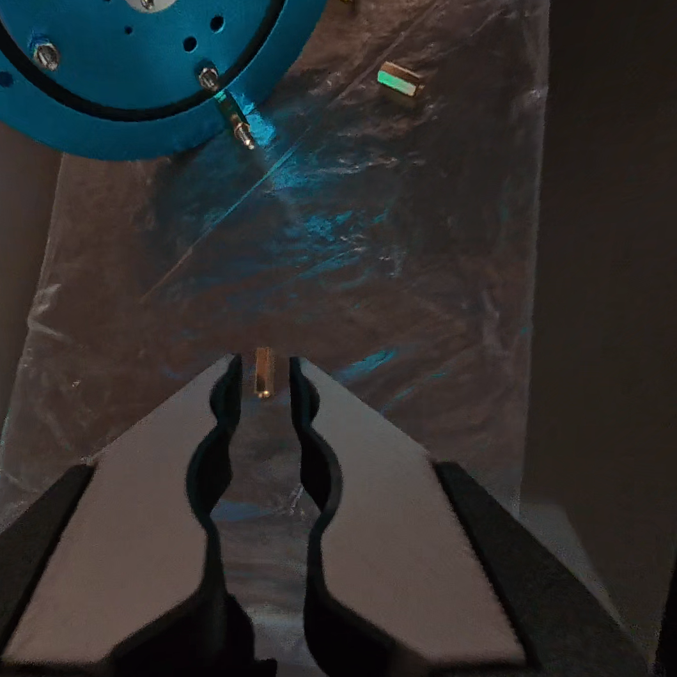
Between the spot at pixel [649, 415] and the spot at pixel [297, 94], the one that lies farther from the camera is the spot at pixel [297, 94].
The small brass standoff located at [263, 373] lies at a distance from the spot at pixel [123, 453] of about 7.0 cm.
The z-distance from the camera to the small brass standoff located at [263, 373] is 15.8 cm.
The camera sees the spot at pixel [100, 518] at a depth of 7.5 cm.
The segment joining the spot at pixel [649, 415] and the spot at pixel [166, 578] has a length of 13.0 cm.
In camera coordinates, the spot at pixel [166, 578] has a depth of 6.6 cm.
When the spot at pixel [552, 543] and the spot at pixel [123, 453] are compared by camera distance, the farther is the spot at pixel [552, 543].
